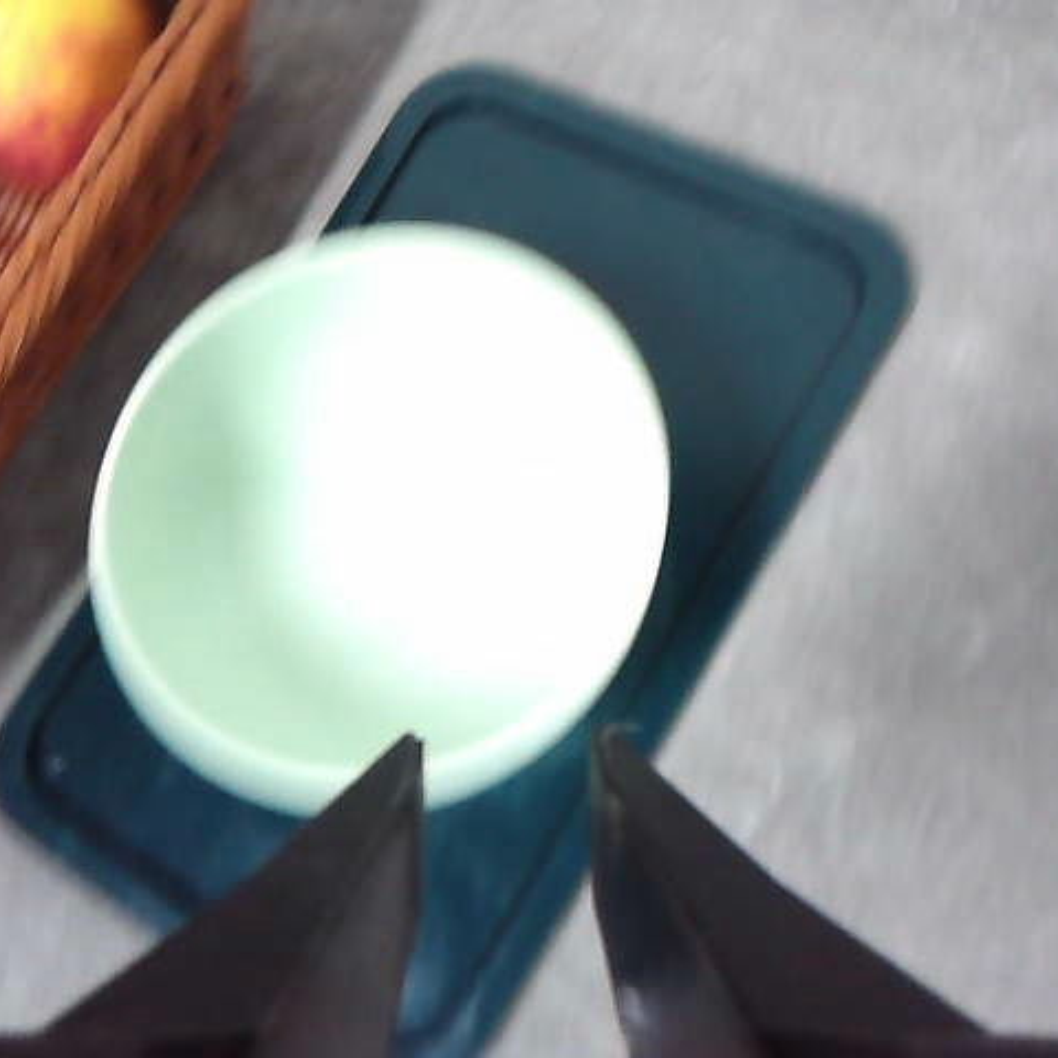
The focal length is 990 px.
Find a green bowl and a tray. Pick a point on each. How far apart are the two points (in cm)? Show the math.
Green bowl: at (384, 483), depth ≈ 27.4 cm
Tray: at (757, 292), depth ≈ 27.8 cm
Offset across the image ≈ 11.6 cm
Depth offset = 27.8 − 27.4 = 0.4 cm
Total distance = √(offset across the image² + depth offset²) = √(11.6² + 0.4²) = 11.6 cm
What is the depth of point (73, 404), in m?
0.314
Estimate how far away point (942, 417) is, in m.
0.266
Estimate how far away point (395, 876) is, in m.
0.101
